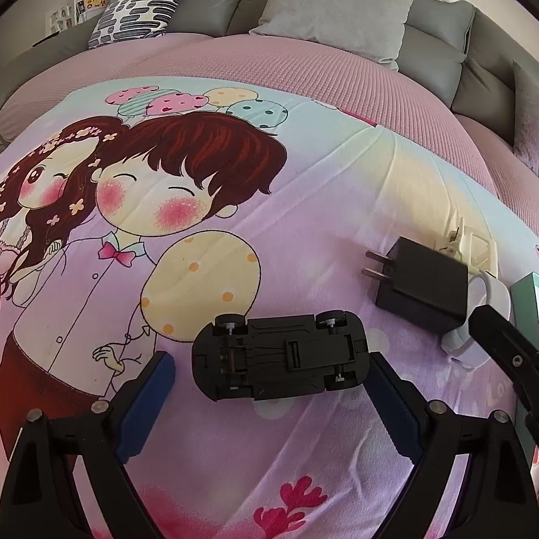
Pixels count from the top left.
Question: Identify the toy car and give its position relative to the camera as x, y, z in centimeters, using the axes x right, y down, z forward.
Answer: (0.5, 2.9, 10.0)

